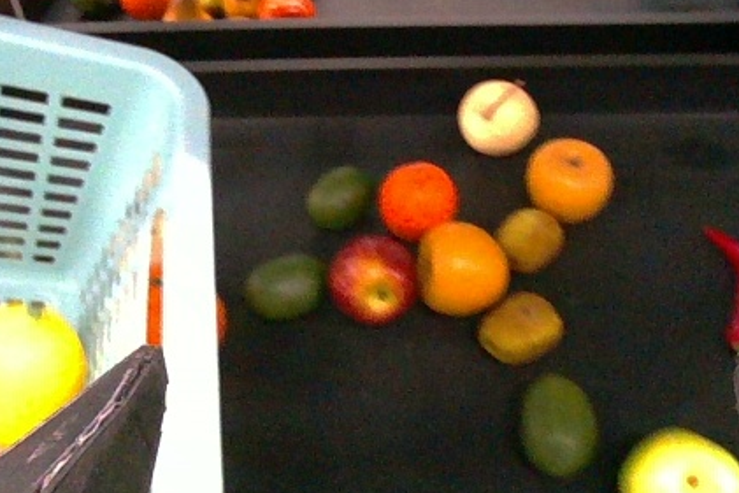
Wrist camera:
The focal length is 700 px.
Seen from the wrist camera, the yellow lemon located at x=16, y=372 is offset from the fingertips by 209 mm to the left.
The fingertips would draw even with the light blue basket located at x=39, y=176 after a forward move of 287 mm.
The forward distance from the fingertips along the gripper's pointing direction to the yellow lemon located at x=16, y=372 is 205 mm.
Relative to the jaws, the side-to-side position of the light blue basket located at x=39, y=176 is 212 mm to the left.
